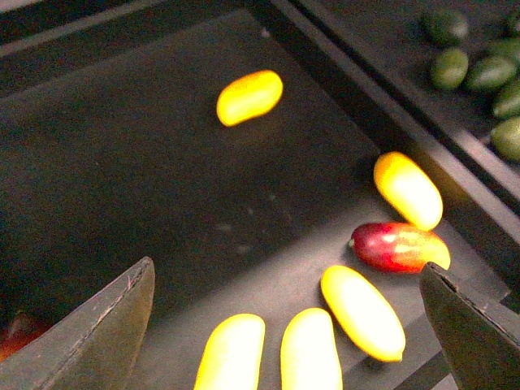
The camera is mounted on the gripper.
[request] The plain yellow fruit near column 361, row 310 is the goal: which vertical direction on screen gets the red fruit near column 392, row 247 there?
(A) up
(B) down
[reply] B
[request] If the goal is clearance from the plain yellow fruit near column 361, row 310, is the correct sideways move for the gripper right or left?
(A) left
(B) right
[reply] A
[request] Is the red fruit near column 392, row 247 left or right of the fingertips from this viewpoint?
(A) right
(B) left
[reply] A
